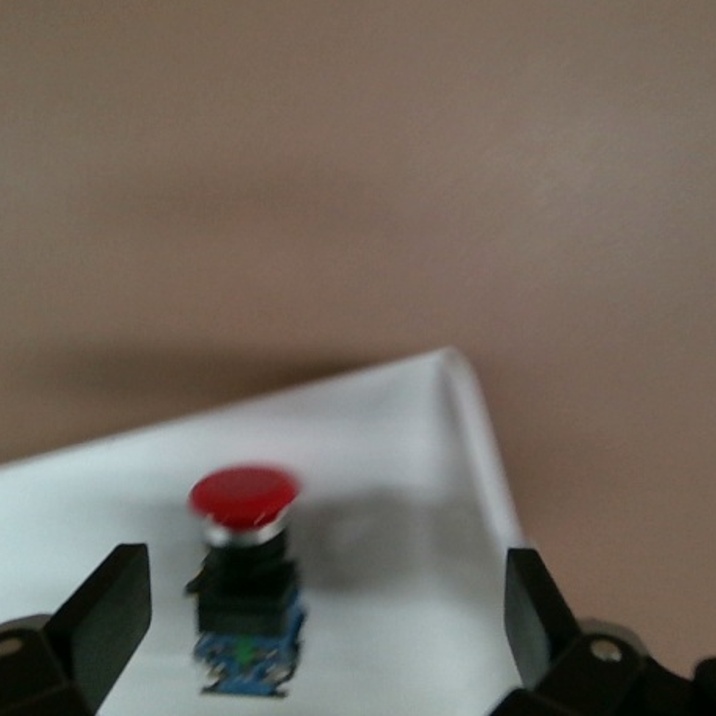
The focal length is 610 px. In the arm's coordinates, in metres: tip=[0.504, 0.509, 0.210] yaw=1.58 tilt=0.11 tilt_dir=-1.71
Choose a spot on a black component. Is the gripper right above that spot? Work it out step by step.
Black component: at (246, 586)
Going straight down, the gripper lands at: (365, 475)
Offset right in the image ≈ -0.040 m
Offset up in the image ≈ -0.034 m
Image right, in the arm's axes = (cos(yaw), sin(yaw)) = (cos(1.58), sin(1.58)) = (-0.009, 1.000)
Image up, in the arm's axes = (-sin(yaw), cos(yaw)) = (-1.000, -0.009)
Move = offset right × image right + offset up × image up = -0.040 × (-0.009, 1.000) + (-0.034) × (-1.000, -0.009) = (0.034, -0.040) m
Goal = tip + move = (0.504, 0.509) + (0.034, -0.040) = (0.538, 0.469) m
Length of the move = √(0.034² + (-0.040)²) = 0.052 m
Lined up (within 0.02 m)? 0.052 ≥ 0.02, so no
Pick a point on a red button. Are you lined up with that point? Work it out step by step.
Red button: at (242, 497)
Going straight down, the gripper lands at: (365, 475)
Offset right in the image ≈ -0.043 m
Offset up in the image ≈ -0.003 m
Image right, in the arm's axes = (cos(yaw), sin(yaw)) = (cos(1.58), sin(1.58)) = (-0.009, 1.000)
Image up, in the arm's axes = (-sin(yaw), cos(yaw)) = (-1.000, -0.009)
Move = offset right × image right + offset up × image up = -0.043 × (-0.009, 1.000) + (-0.003) × (-1.000, -0.009) = (0.003, -0.043) m
Goal = tip + move = (0.504, 0.509) + (0.003, -0.043) = (0.507, 0.466) m
Length of the move = √(0.003² + (-0.043)²) = 0.043 m
Lined up (within 0.02 m)? 0.043 ≥ 0.02, so no
